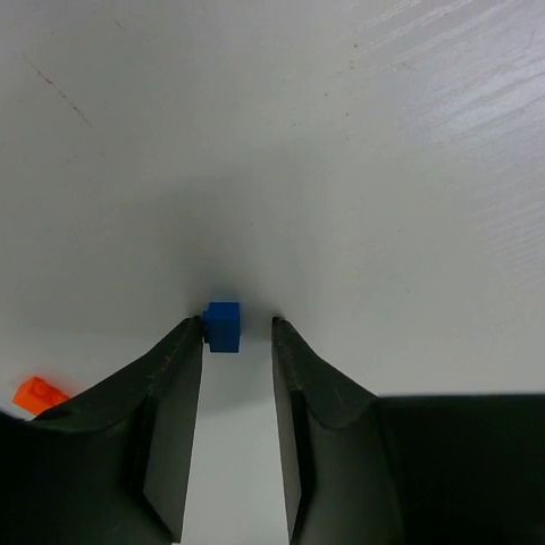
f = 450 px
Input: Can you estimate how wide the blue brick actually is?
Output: 0.5 in
